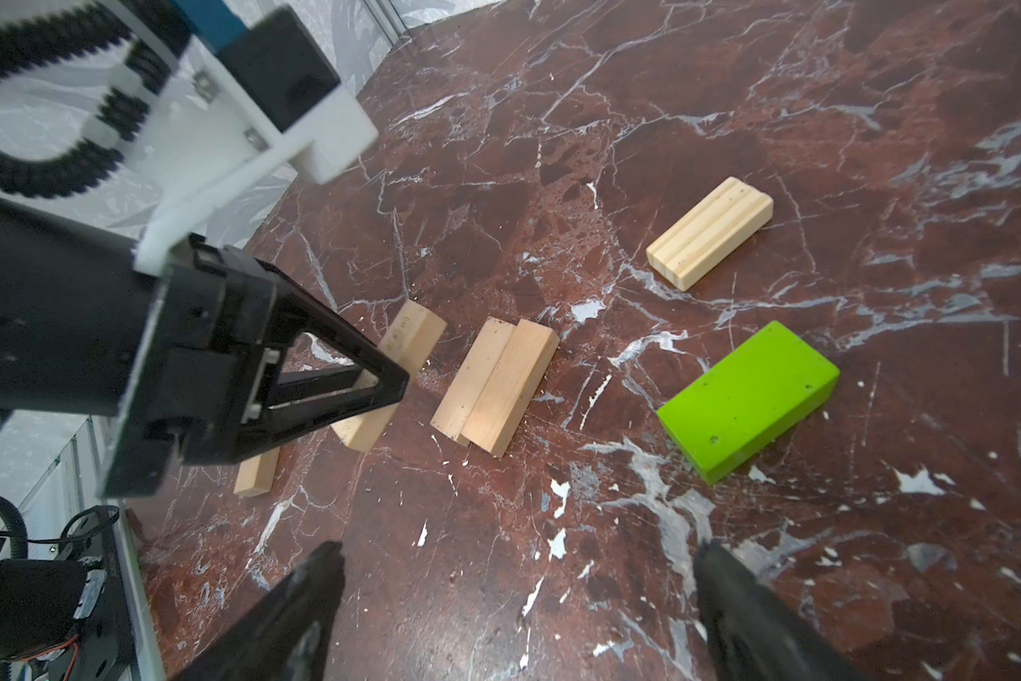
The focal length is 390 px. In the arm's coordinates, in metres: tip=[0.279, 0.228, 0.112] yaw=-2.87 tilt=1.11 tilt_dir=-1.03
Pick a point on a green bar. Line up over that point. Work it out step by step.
Green bar: pixel (748, 400)
Going straight down, the gripper lands at: (619, 580)
Offset right in the image: about 0.068 m
Offset up in the image: about 0.054 m
Image right, in the arm's axes = (cos(yaw), sin(yaw)) = (cos(-2.87), sin(-2.87)) = (-0.963, -0.268)
Image up, in the arm's axes = (-sin(yaw), cos(yaw)) = (0.268, -0.963)
Move = offset right * image right + offset up * image up = 0.068 * (-0.963, -0.268) + 0.054 * (0.268, -0.963) = (-0.051, -0.070) m
New position = tip + move = (0.279, 0.228) + (-0.051, -0.070) = (0.228, 0.158) m
Length of the move = sqrt((-0.051)^2 + (-0.070)^2) = 0.087 m
Lined up already (within 0.02 m)? 0.087 >= 0.02, so no
